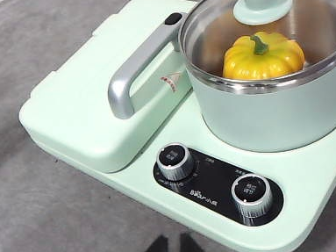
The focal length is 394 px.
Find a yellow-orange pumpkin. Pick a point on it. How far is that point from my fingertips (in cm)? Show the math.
Where the fingertips would meet: at (174, 248), depth ≈ 12.3 cm
Yellow-orange pumpkin: at (263, 57), depth ≈ 36.5 cm
Ahead = object depth - fingertip depth = 36.5 - 12.3 = 24.2 cm
Right of the fingertips ≈ 8.3 cm
Down from the fingertips ≈ -11.8 cm
Straight-line distance = √(ahead² + right² + down²) = √(24.2² + 8.3² + (-11.8)²) = 28.2 cm
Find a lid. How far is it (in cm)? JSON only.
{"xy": [270, 15], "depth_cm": 32.7}
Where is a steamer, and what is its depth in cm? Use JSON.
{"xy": [279, 105], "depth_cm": 32.4}
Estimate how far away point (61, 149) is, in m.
0.437
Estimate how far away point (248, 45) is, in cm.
38.1
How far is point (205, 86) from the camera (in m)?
0.344
